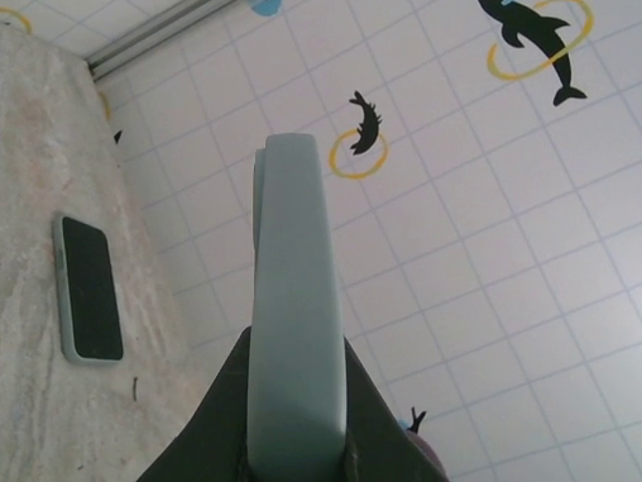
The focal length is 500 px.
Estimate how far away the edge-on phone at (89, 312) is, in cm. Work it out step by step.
Actual size ≈ 14.7 cm
Endpoints: (82, 221), (94, 363)
Apparent size = √((94 - 82)² + (363 - 221)²) = 143 px
Distance = focal length × actual size / apparent size = 500 × 14.7 / 143 = 51.4 cm
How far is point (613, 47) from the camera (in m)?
0.601
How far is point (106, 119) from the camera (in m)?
0.690
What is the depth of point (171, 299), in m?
0.641
